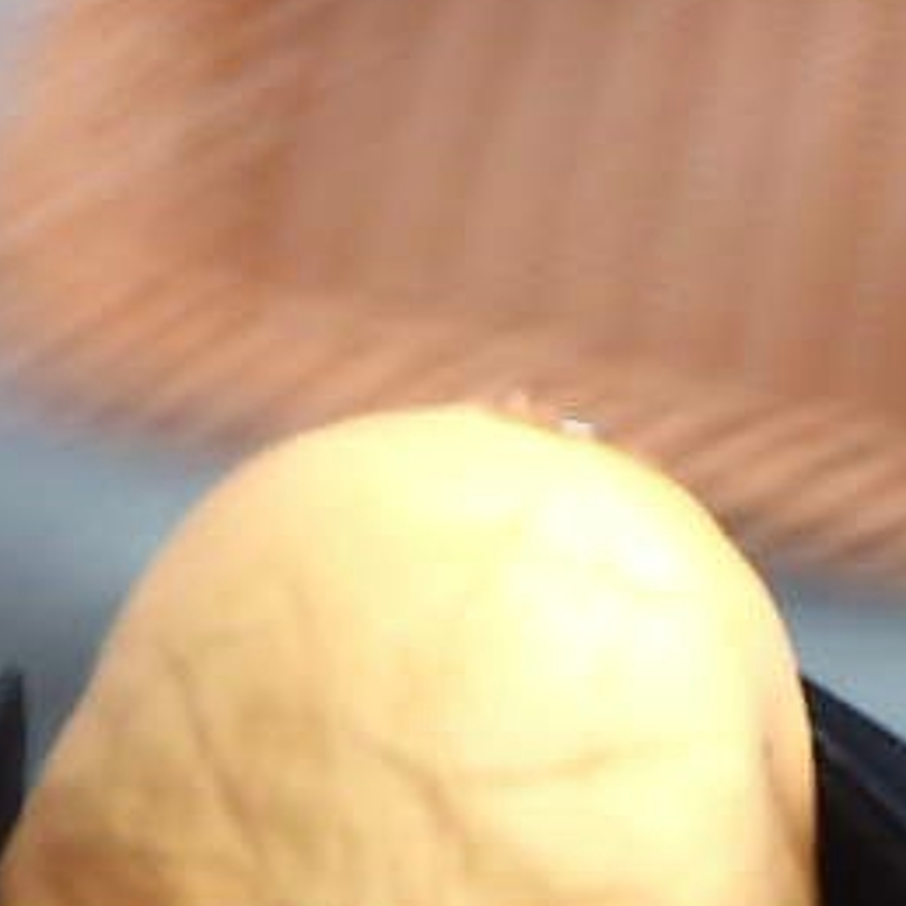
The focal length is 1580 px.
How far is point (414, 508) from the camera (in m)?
0.10
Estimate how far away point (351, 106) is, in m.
0.42
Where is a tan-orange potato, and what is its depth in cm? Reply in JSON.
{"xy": [407, 834], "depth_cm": 8.7}
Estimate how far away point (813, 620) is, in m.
0.39
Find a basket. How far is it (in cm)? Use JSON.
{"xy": [634, 120], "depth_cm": 38.9}
